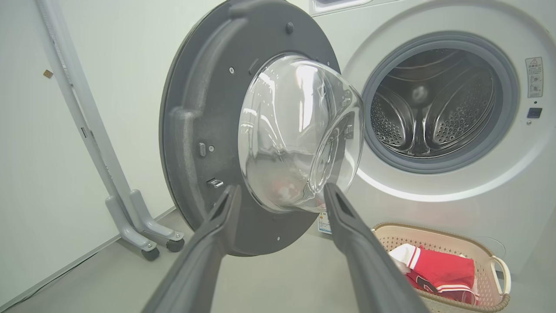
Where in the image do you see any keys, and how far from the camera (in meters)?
can't see any keys
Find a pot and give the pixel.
not in the image
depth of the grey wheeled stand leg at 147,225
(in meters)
0.688
